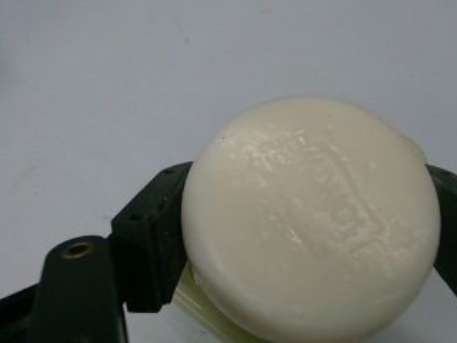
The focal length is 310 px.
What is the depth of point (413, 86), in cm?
21.1
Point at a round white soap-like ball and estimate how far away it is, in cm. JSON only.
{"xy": [312, 205], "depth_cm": 7.3}
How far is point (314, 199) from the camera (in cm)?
7.4
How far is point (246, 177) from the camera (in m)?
0.08
